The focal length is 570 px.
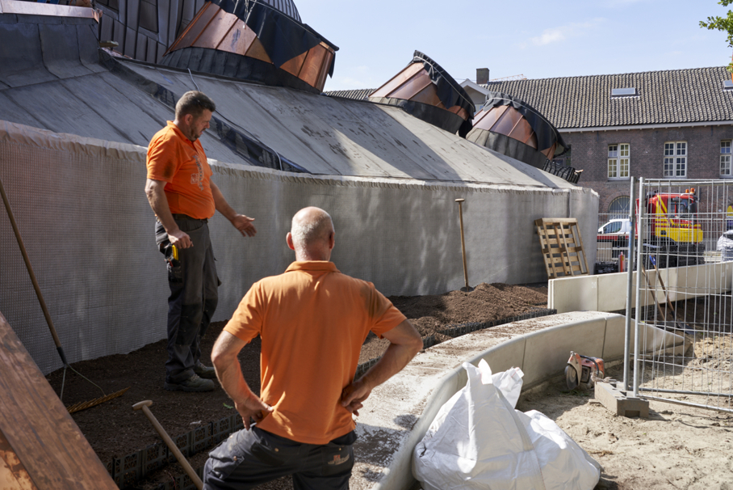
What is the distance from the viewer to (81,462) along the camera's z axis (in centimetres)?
198

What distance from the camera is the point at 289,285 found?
208 cm

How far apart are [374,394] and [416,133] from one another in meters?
10.4

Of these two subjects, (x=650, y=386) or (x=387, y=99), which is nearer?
(x=650, y=386)

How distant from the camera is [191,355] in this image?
3891 mm

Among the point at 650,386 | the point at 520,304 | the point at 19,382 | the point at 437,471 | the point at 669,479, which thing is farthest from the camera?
the point at 520,304

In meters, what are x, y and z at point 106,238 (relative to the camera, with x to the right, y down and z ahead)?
(-2.13, -0.05, 4.63)

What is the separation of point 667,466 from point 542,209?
8.60 m

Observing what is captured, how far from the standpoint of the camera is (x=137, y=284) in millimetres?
4973

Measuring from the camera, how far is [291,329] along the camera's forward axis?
207cm

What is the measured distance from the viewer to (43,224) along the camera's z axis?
4.07m

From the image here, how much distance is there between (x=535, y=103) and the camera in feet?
119

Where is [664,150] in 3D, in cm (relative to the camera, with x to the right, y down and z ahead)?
(1725, -544, 3278)

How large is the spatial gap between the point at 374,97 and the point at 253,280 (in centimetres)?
1085

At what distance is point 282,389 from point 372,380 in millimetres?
350

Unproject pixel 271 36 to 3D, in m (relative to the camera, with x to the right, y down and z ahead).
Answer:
(-2.06, -4.50, 12.28)

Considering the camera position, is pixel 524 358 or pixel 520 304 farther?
pixel 520 304

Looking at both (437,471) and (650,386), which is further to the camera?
(650,386)

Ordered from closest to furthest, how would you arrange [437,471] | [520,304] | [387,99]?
[437,471], [520,304], [387,99]

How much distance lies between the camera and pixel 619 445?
497 cm

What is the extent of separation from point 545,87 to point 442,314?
3361 cm

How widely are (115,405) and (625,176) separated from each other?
35.0 m

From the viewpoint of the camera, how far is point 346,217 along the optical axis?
854 centimetres
